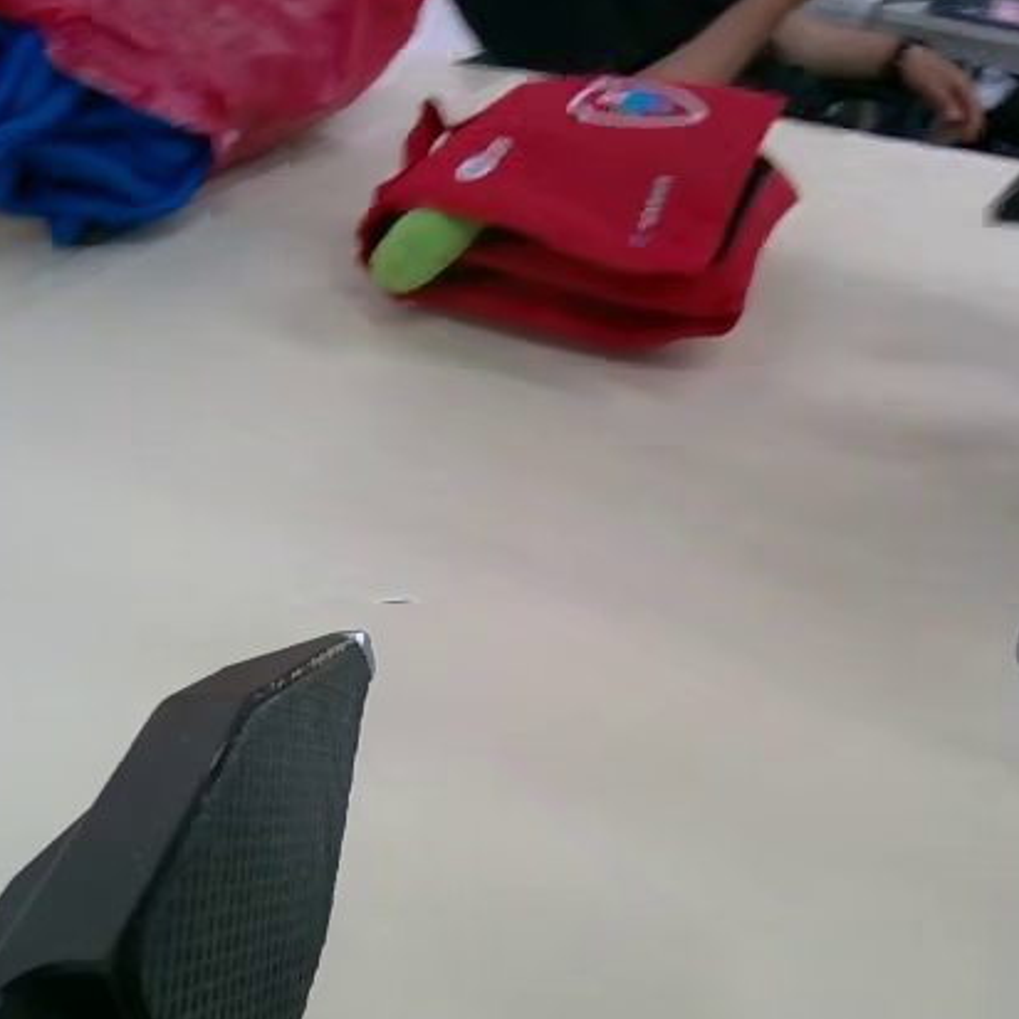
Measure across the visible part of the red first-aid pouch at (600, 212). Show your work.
Physical size: about 16.1 cm
Opposite edges: (377, 194), (772, 227)
Apparent size = sqrt((772 - 377)^2 + (227 - 194)^2) = 396 px
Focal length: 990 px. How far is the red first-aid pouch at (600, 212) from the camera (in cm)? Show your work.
Depth = focal length * physical size / apparent size = 990 * 16.1 / 396 = 40.3 cm
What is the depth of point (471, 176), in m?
0.39
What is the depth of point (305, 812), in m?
0.08
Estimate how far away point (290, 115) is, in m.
0.51
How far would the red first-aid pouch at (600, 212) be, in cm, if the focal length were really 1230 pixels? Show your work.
Depth = focal length * physical size / apparent size = 1230 * 16.1 / 396 = 50.0 cm
